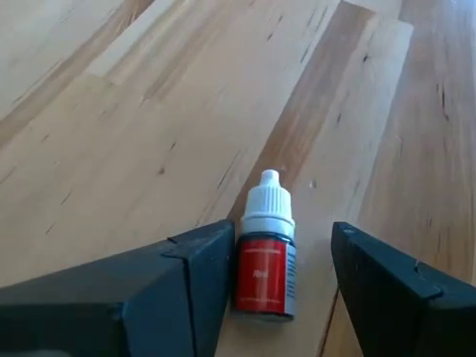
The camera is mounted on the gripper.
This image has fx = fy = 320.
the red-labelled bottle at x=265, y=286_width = 2 centimetres
